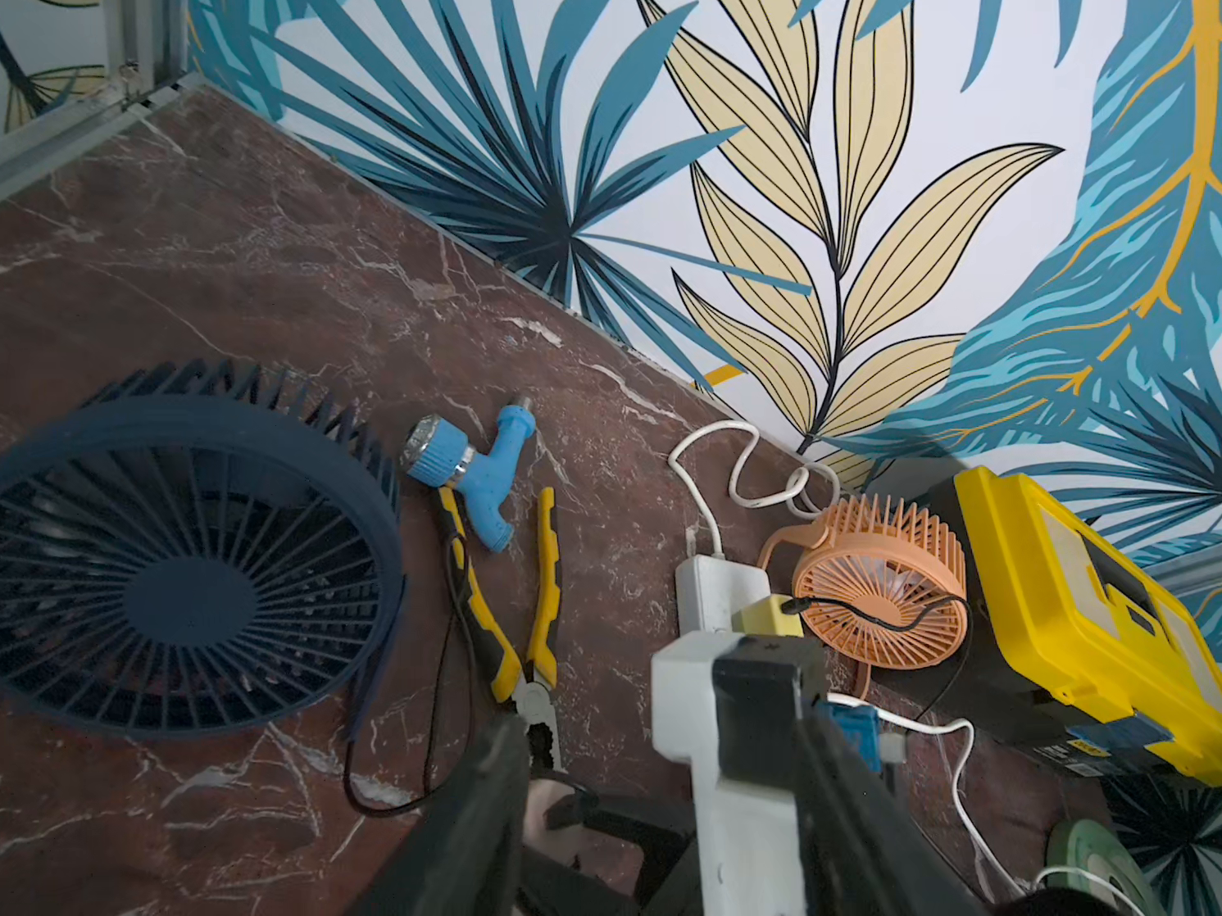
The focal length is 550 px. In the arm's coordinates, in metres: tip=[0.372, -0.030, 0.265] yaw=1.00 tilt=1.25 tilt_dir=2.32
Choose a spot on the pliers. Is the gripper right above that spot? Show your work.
Pliers: pixel (520, 685)
Where the gripper would land: (322, 846)
Offset right in the picture ≈ 0.075 m
Offset up in the picture ≈ 0.073 m
Picture right, in the arm's axes = (cos(yaw), sin(yaw)) = (cos(1.00), sin(1.00)) = (0.540, 0.841)
Picture up, in the arm's axes = (-sin(yaw), cos(yaw)) = (-0.841, 0.540)
Move = offset right × picture right + offset up × picture up = 0.075 × (0.540, 0.841) + 0.073 × (-0.841, 0.540) = (-0.021, 0.102) m
Goal = tip + move = (0.372, -0.030) + (-0.021, 0.102) = (0.351, 0.072) m
Distance to move = √((-0.021)² + 0.102²) = 0.104 m
Lined up (within 0.02 m)? 0.104 ≥ 0.02, so no
